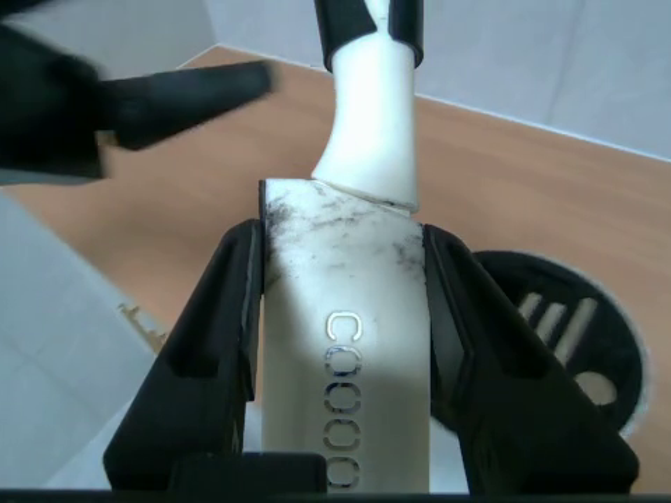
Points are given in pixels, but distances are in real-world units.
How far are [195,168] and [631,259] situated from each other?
0.665 metres

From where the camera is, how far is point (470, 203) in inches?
25.47

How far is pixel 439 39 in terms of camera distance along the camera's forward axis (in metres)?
0.706

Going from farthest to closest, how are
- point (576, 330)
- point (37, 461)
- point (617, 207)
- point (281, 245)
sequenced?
1. point (37, 461)
2. point (617, 207)
3. point (576, 330)
4. point (281, 245)

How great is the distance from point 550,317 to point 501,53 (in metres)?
0.501

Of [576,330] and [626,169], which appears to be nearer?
[576,330]

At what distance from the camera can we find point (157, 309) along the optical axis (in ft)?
1.927

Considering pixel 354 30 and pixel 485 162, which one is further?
pixel 485 162

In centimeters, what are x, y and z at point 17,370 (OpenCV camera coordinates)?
(-72.0, 27.1, 98.9)

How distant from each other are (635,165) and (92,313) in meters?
1.116

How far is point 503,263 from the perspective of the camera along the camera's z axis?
326 millimetres

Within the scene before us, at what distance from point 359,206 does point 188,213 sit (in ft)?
2.064

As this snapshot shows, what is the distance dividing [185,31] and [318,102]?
371 mm

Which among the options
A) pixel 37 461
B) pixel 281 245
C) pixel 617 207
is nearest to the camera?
pixel 281 245

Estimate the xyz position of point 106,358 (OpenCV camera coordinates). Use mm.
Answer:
(-596, 279, 1156)

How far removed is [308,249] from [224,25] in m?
1.055

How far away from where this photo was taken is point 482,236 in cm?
59.9

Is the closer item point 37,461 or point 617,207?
point 617,207

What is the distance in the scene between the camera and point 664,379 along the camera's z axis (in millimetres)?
447

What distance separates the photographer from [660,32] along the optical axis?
0.529 meters

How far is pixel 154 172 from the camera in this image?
81.8 cm

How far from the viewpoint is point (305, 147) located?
0.800 meters

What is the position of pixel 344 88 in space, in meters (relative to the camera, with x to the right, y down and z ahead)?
(0.003, -0.054, 0.151)
